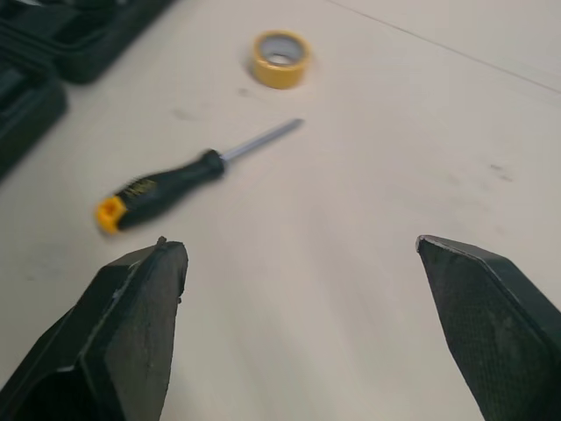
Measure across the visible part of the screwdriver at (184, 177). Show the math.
Actual span ≈ 15.9 cm
Opposite edges: (97, 222), (302, 119)
Span in pixels = √((302 − 97)² + (222 − 119)²) = 229 px
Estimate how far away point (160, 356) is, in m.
0.07
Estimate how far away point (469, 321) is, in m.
0.07
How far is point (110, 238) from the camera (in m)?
0.21
